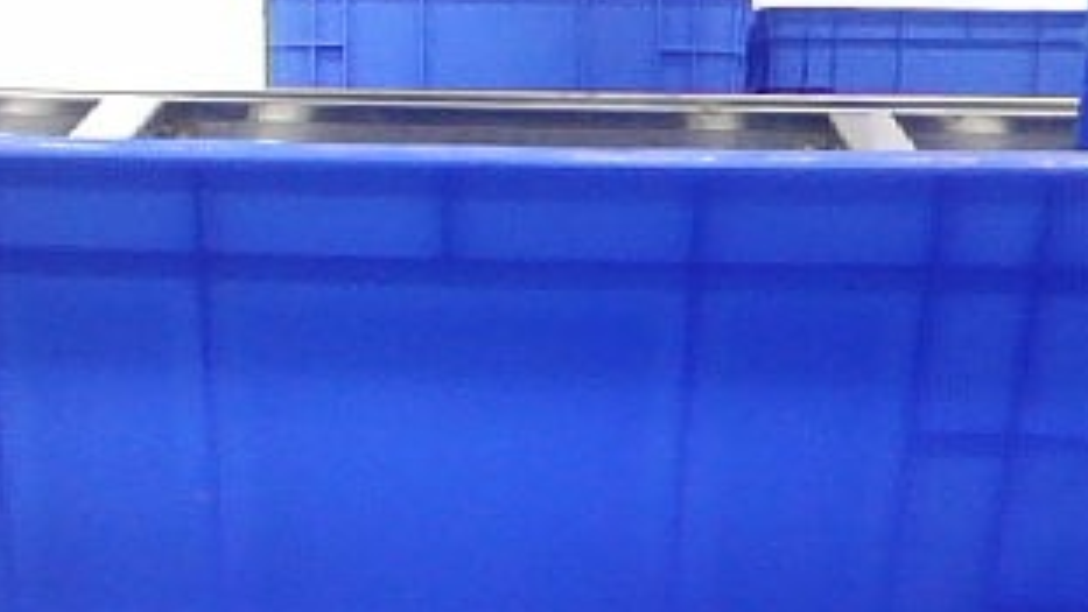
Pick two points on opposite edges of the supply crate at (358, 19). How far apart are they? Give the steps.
Physical span ≈ 41.8 cm
Edge pixels: (266, 17), (745, 23)
Apparent span = √((745 - 266)² + (23 - 17)²) = 479 px
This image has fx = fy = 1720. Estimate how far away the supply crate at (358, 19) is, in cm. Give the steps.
Distance from the camera = focal length × physical span / apparent span = 1720 × 41.8 / 479 = 150.1 cm
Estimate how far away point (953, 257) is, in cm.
47.3
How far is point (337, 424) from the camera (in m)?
0.50
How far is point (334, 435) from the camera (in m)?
0.50
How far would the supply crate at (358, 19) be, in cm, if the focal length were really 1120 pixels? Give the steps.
Distance from the camera = focal length × physical span / apparent span = 1120 × 41.8 / 479 = 97.7 cm
